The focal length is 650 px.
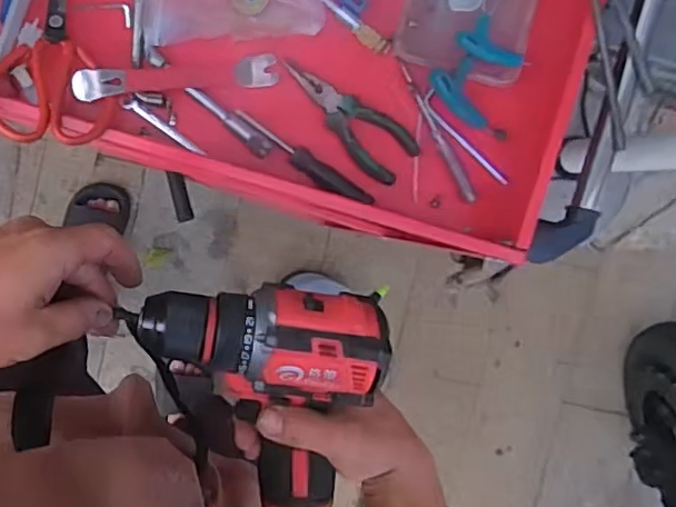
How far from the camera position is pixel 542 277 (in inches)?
58.21

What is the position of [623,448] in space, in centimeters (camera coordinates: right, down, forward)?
(55.5, 39.3, 147.1)

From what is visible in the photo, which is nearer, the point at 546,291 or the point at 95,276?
the point at 95,276

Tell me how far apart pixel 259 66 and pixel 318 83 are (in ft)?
0.195

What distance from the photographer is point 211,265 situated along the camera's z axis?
1.275 metres

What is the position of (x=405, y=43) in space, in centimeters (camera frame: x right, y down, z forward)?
(6.0, -20.5, 65.3)

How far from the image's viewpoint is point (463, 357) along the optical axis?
1.448 m

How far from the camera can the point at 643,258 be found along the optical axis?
57.04 inches

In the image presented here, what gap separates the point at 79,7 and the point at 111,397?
1.167ft

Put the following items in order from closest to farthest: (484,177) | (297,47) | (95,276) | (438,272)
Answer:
(95,276) → (297,47) → (484,177) → (438,272)

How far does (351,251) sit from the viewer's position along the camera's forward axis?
1.317m

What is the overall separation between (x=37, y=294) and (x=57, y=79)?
294mm

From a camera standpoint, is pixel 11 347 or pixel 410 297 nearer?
pixel 11 347

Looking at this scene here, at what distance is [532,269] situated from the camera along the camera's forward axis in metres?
1.471

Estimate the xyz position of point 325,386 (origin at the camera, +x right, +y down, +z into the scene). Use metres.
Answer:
(-0.010, 0.076, 0.381)

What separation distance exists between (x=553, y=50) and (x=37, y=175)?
2.941ft

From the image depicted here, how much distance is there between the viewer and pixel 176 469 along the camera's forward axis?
0.381 meters

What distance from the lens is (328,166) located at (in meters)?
0.649

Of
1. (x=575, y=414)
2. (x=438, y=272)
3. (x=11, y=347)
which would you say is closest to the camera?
(x=11, y=347)

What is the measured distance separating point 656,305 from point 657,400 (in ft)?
0.986

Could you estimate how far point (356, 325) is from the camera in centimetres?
37.8
